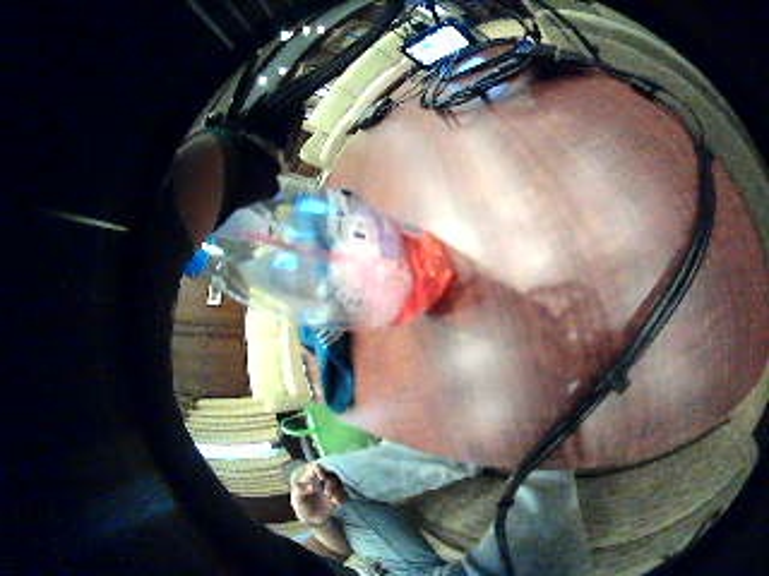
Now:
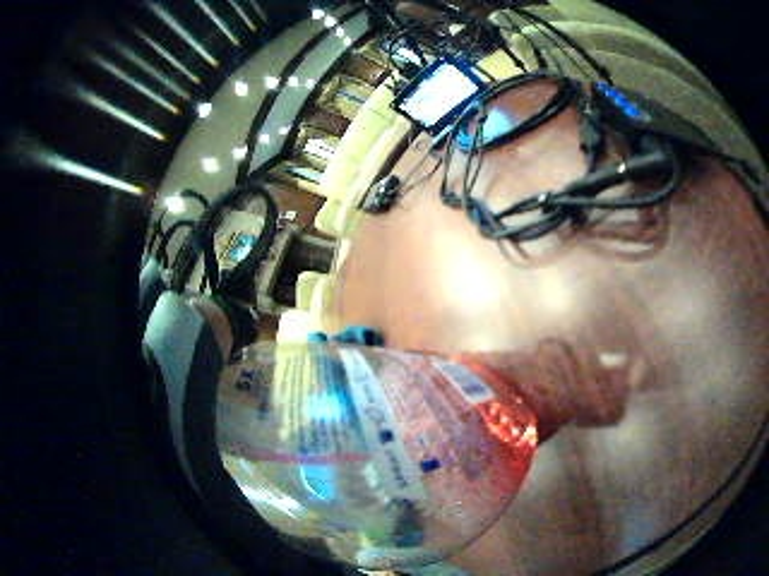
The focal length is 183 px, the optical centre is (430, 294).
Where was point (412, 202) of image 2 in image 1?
[398, 113]
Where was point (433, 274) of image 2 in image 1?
[405, 146]
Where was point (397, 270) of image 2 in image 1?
[380, 154]
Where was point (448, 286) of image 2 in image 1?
[413, 148]
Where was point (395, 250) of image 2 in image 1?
[380, 144]
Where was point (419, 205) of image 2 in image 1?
[404, 114]
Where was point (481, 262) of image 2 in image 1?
[435, 131]
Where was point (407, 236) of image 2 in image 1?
[391, 133]
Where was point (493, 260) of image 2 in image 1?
[442, 128]
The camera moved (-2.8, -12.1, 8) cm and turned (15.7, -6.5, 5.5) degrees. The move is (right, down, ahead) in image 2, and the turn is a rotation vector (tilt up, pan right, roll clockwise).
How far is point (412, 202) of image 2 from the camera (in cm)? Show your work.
Match in image 1: (398, 113)
Lens distortion: too large to triangulate
Estimated depth ~ 25.7 cm
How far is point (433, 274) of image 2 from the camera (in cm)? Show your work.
Match in image 1: (405, 146)
Lens distortion: too large to triangulate
Estimated depth ~ 17.7 cm
